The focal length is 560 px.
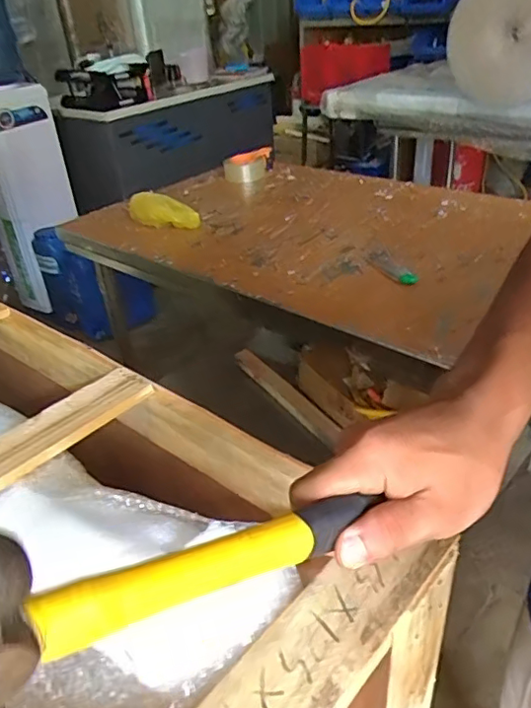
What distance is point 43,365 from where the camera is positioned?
80.3 centimetres

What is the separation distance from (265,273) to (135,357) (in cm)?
135.9

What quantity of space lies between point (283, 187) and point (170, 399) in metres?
1.13

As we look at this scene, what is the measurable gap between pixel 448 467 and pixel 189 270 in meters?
0.96

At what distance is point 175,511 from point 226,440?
11.9cm

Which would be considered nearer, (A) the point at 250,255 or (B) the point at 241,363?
(A) the point at 250,255

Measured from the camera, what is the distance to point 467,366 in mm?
351

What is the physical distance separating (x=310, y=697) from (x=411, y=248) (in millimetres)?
1005

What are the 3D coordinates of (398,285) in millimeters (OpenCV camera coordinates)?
(251, -130, 1061)

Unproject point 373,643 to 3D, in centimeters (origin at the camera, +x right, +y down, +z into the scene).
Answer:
(7.1, 18.9, 36.7)

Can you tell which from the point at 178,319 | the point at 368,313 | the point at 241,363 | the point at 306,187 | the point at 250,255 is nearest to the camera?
the point at 368,313

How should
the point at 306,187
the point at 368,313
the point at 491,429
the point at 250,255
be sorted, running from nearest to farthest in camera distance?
the point at 491,429, the point at 368,313, the point at 250,255, the point at 306,187

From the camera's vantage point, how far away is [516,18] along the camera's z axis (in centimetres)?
165.7

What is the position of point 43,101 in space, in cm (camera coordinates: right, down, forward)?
(-77.9, -89.0, 197.0)

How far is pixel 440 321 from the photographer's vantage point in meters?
0.93

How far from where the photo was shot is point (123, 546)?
42.4cm

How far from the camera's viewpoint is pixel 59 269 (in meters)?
2.19

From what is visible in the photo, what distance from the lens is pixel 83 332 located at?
245.6 cm

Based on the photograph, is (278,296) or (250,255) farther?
(250,255)

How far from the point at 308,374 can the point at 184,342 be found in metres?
0.99

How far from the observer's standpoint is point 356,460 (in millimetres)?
283

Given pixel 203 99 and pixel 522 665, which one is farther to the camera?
pixel 203 99

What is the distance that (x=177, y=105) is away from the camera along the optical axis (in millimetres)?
2433
